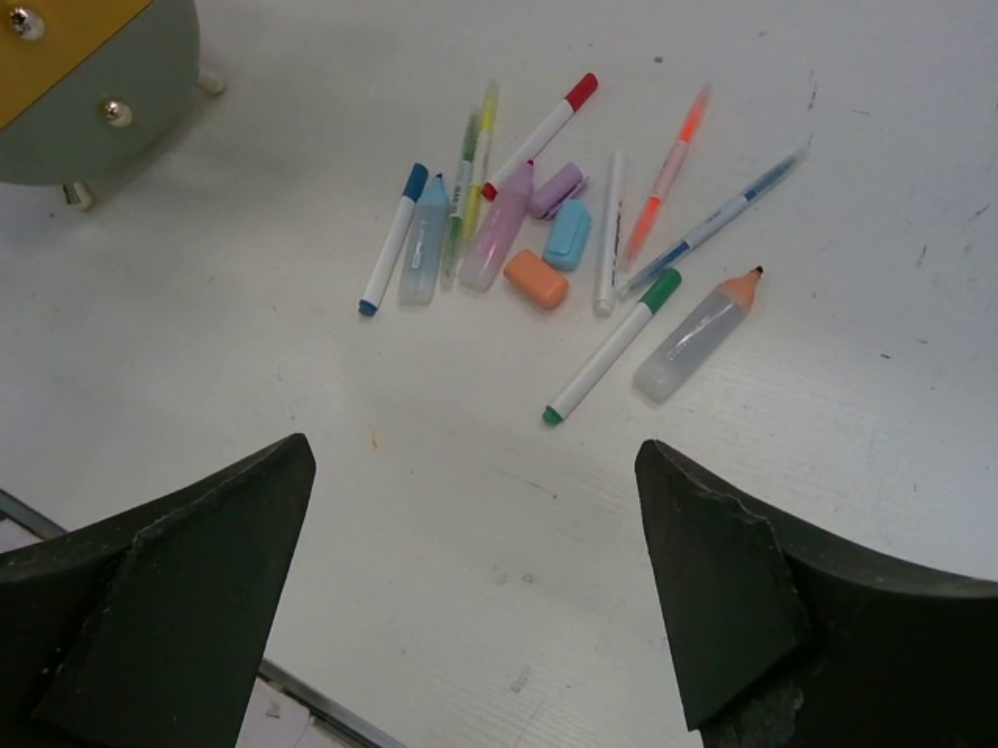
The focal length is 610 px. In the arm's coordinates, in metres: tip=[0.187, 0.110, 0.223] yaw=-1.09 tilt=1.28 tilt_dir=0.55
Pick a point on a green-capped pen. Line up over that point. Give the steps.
Green-capped pen: pixel (448, 265)
Where the gripper would land: (575, 553)
Error right in the image ~ -0.078 m
Error up in the image ~ 0.192 m
Image right, in the arm's axes = (cos(yaw), sin(yaw)) = (cos(-1.09), sin(-1.09)) = (0.462, -0.887)
Image up, in the arm's axes = (-sin(yaw), cos(yaw)) = (0.887, 0.462)
Move = error right * image right + error up * image up = -0.078 * (0.462, -0.887) + 0.192 * (0.887, 0.462) = (0.134, 0.158) m
Target = tip + move = (0.187, 0.110) + (0.134, 0.158) = (0.321, 0.268) m
Distance to move = sqrt(0.134**2 + 0.158**2) = 0.207 m
Lined up already (within 0.02 m)? 0.207 >= 0.02, so no
